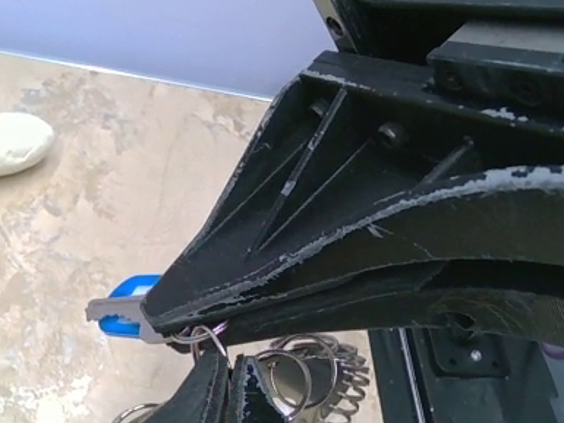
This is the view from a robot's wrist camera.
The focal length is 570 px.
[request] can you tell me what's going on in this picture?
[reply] a scuffed black gripper is over a mottled beige surface, with a key that has some blue on it, metal rings and a coiled metal piece by its tip, and a smooth white object off to the left.
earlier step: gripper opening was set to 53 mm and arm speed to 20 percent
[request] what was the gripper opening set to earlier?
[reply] 53 mm
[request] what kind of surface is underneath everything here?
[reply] a mottled beige, stone-look surface
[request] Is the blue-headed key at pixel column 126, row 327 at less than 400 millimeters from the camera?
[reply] Yes
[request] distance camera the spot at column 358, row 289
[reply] Roughly 130 millimeters
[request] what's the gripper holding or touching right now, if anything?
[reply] looks like metal rings with a key at its tip
